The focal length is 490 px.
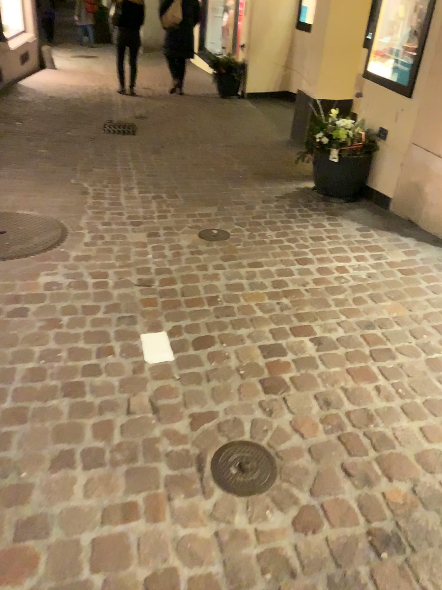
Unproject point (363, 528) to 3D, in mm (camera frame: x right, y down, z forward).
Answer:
(394, 656, 1339)

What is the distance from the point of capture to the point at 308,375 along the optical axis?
6.24ft

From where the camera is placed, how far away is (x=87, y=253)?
2779 millimetres

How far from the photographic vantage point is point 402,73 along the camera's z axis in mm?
3268

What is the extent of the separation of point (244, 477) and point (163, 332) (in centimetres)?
82

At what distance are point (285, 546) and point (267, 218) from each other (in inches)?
94.4

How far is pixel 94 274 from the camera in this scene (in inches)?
101

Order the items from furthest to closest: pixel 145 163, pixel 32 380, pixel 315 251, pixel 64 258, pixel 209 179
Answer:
pixel 145 163 > pixel 209 179 > pixel 315 251 > pixel 64 258 > pixel 32 380

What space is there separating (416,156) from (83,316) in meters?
2.41

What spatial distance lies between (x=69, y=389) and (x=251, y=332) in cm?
80

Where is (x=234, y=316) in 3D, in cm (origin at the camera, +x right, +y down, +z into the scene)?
(7, 13, 226)

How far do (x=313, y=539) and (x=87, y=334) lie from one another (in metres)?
1.23

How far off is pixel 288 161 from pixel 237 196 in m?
1.23

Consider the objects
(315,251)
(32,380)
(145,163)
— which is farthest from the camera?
(145,163)

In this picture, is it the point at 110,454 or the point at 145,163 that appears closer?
the point at 110,454

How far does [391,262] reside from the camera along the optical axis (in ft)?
9.22

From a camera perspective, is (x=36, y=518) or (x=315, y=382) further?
(x=315, y=382)

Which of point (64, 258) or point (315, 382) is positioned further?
point (64, 258)

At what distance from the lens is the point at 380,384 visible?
1.85 metres

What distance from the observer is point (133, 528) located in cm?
132

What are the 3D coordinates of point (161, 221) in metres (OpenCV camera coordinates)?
(-0.40, -0.45, 3.29)

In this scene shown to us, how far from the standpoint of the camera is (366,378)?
1894 mm

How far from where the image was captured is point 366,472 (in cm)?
150
